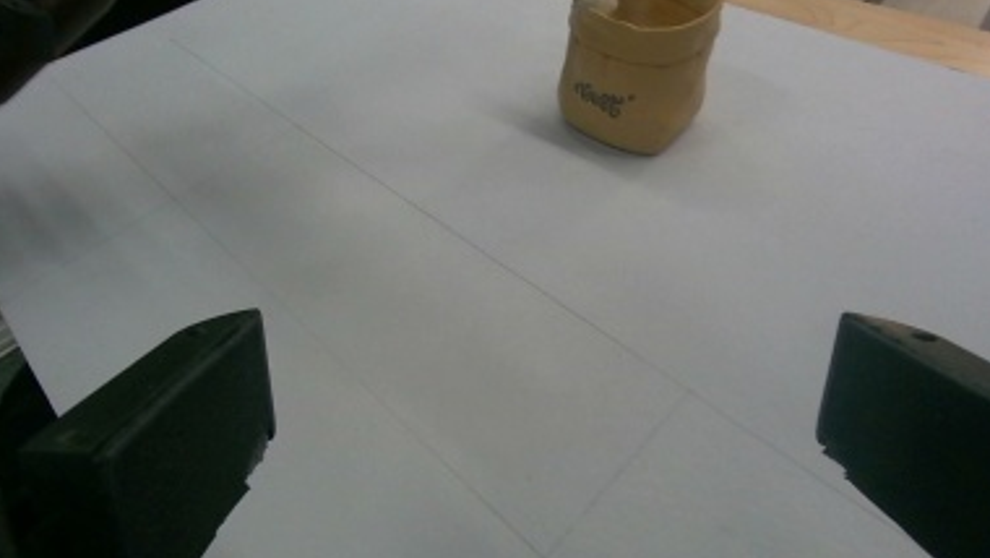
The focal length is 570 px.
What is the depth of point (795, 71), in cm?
36.8
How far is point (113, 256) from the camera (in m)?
0.323
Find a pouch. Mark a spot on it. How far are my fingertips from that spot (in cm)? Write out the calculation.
Where the fingertips would meet: at (536, 334), depth: about 11.2 cm
Pouch: at (636, 69), depth: about 28.8 cm
Ahead = object depth - fingertip depth = 28.8 - 11.2 = 17.6 cm
Right of the fingertips: about 6.6 cm
Down from the fingertips: about -12.5 cm
Total distance = sqrt(ahead^2 + right^2 + down^2) = sqrt(17.6^2 + 6.6^2 + (-12.5)^2) = 22.6 cm
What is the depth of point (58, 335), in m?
0.291
